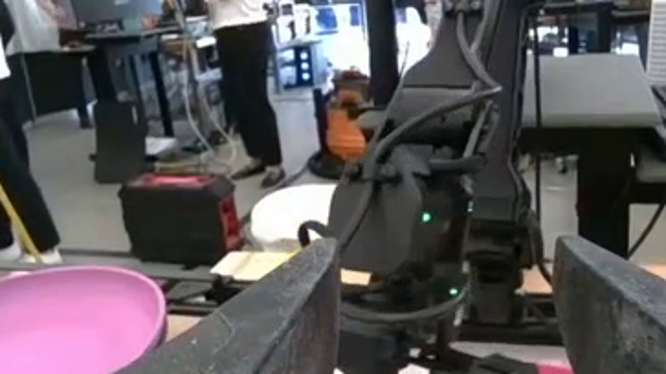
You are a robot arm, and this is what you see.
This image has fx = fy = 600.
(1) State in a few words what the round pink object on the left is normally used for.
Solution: Holding or serving food
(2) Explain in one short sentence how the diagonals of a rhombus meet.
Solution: The diagonals of a rhombus bisect each other at right angles.
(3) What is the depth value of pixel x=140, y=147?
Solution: The camera's distance to pixel x=140, y=147 comes out to 3.95m.
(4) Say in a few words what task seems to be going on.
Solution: Operating a robot arm at a workstation
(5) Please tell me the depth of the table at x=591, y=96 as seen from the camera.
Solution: The table at x=591, y=96 has a depth from the camera of 0.89m.
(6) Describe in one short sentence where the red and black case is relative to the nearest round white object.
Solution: The red and black case is on the floor to the left of the round white object.
